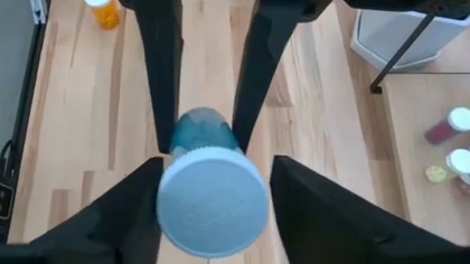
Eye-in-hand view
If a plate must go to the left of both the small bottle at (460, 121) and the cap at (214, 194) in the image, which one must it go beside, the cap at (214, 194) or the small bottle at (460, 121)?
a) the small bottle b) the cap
b
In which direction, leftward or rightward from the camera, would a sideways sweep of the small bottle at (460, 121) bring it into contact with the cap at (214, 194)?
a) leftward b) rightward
a
